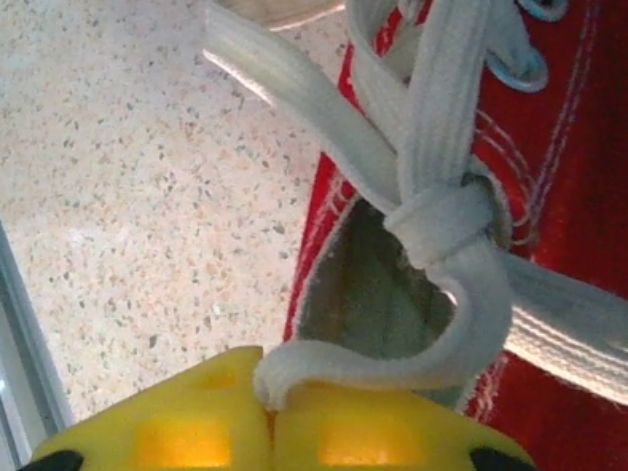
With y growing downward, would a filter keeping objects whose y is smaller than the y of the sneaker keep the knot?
no

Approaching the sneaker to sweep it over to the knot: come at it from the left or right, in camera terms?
right

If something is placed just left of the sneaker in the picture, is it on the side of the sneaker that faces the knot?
yes

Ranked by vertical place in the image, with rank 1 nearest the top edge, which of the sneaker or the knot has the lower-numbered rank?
the sneaker

